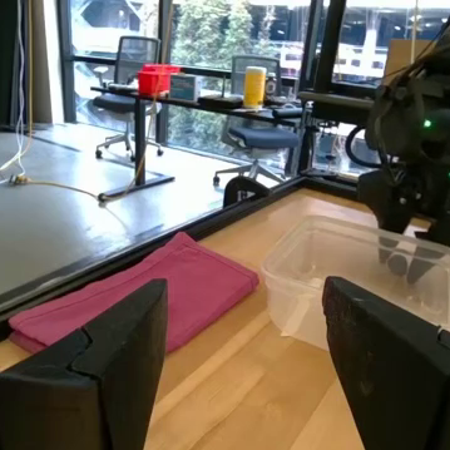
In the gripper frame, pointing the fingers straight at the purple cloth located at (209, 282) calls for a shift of 1.0 centimeters to the left and 14.5 centimeters down.
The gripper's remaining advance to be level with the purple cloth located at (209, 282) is 29.0 centimeters.
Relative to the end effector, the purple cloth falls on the left.
